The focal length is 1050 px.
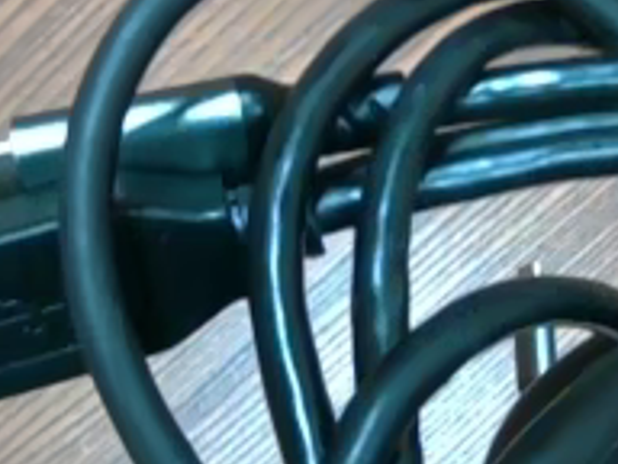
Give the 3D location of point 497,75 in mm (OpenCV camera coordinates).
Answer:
(19, -16, 105)

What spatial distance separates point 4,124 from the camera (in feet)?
1.361

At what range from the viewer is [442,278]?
14.67 inches

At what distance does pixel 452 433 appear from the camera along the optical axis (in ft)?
1.150

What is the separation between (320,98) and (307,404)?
31mm

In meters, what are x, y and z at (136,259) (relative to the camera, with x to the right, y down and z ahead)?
(-0.017, 0.003, 0.109)

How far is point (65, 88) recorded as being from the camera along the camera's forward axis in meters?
0.419

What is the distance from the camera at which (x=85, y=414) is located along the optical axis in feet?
1.207

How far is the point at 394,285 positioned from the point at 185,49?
1.109 feet

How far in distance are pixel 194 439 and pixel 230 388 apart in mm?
21

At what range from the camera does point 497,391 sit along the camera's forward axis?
0.355 metres

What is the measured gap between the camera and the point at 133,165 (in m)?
0.116

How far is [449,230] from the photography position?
0.379 metres

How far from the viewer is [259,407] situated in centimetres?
36.2

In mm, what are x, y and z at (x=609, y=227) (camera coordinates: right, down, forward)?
(109, -2, 373)
